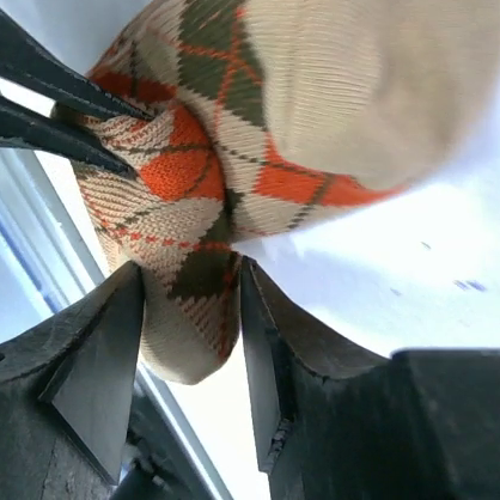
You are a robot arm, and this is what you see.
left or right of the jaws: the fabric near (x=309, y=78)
Going by the photo, right.
